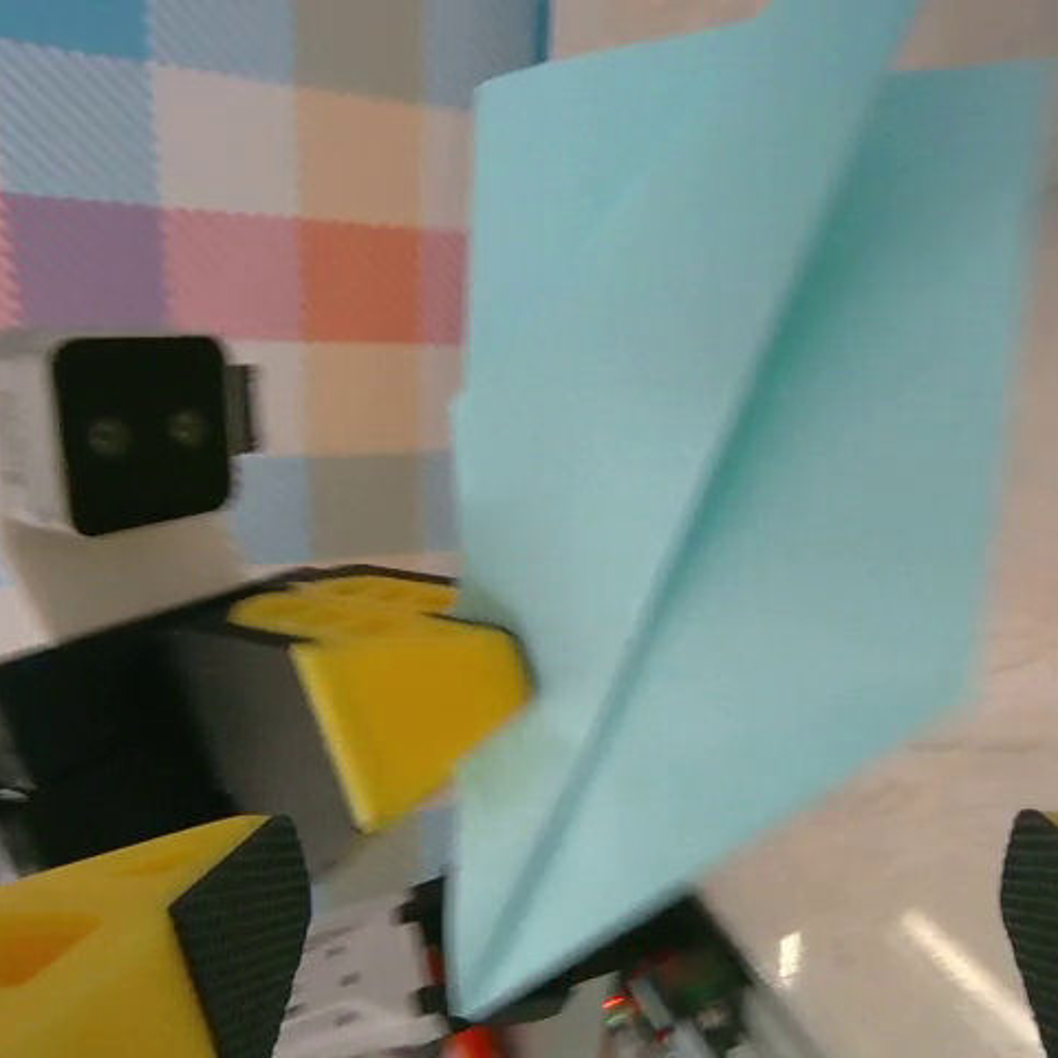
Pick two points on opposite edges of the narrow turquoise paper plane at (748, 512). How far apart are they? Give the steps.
Physical size ≈ 9.3 cm
Endpoints: (460, 492), (987, 530)
Apparent size = √((987 − 460)² + (530 − 492)²) = 528 px
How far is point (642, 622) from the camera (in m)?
0.149
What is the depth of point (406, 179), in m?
0.638
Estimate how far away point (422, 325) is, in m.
0.674
